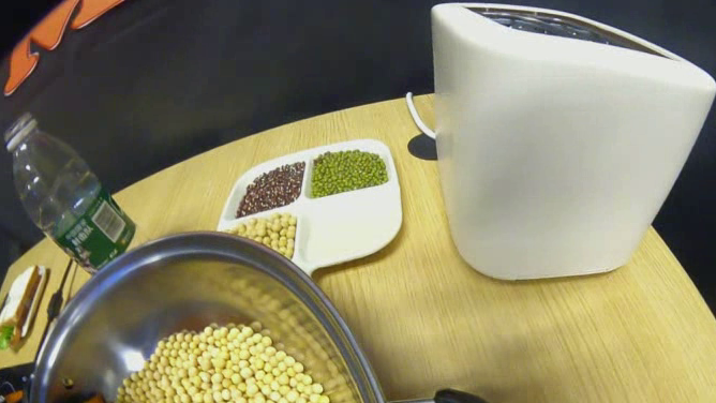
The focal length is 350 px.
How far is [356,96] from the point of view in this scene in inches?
20.44

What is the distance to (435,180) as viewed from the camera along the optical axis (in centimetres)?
29.1

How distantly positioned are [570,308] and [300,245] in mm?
183

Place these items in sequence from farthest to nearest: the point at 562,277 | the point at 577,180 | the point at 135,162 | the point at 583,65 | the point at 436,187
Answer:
the point at 135,162 → the point at 436,187 → the point at 562,277 → the point at 577,180 → the point at 583,65

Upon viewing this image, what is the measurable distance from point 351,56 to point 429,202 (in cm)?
33.2

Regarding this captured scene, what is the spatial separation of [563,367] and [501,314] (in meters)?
0.051

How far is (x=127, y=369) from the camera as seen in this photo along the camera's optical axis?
201 mm

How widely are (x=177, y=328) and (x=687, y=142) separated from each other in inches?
12.70

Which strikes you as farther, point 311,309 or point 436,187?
point 436,187

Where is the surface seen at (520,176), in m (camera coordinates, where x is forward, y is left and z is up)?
(0.142, -0.068, 0.016)

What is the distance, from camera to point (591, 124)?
0.379 feet

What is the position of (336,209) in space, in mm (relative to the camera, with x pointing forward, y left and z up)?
(267, 16, -6)

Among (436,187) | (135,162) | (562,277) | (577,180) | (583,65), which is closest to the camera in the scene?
(583,65)

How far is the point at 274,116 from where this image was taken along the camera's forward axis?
20.77 inches

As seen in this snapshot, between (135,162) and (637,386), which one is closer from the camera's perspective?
(637,386)

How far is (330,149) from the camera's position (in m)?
0.350

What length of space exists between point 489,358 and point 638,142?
145 mm

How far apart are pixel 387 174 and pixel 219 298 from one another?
17.1 cm

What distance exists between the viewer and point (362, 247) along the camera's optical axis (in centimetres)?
23.1

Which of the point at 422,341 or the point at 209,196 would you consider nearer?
the point at 422,341

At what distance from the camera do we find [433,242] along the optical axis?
0.773ft

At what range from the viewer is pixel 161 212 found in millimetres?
378

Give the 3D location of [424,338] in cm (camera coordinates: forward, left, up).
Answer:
(17.9, -3.7, -8.5)
